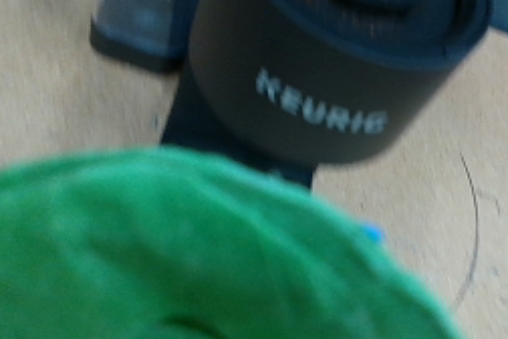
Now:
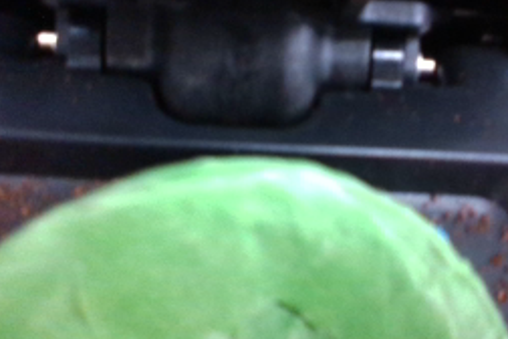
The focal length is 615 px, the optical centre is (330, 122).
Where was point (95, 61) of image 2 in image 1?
out of view
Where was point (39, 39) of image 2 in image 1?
out of view
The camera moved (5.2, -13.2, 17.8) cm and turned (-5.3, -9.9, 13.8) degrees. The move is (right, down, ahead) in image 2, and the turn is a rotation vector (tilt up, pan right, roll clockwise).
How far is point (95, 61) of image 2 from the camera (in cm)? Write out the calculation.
Same point in image 1: out of view, so can't triangulate
Estimated depth ≈ 8.8 cm
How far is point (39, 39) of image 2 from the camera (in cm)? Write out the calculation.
Same point in image 1: out of view, so can't triangulate
Estimated depth ≈ 9.2 cm
